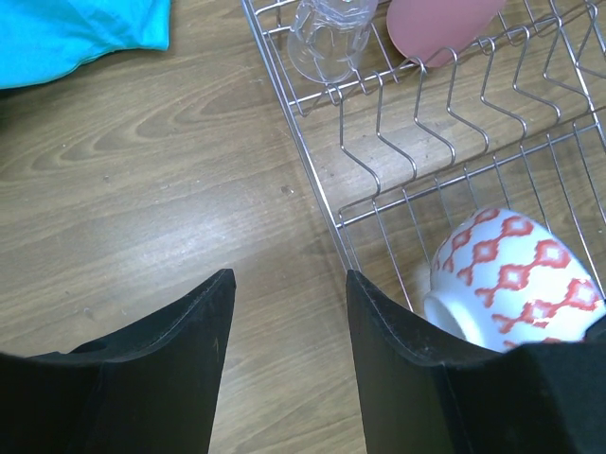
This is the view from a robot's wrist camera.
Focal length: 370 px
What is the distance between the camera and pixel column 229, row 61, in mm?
327 mm.
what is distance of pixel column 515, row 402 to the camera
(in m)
0.036 m.
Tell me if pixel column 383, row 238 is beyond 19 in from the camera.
No.
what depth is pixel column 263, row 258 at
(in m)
0.324 m.
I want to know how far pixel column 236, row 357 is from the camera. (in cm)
31.7 cm.
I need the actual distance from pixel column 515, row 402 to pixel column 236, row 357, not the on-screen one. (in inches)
12.0 in.
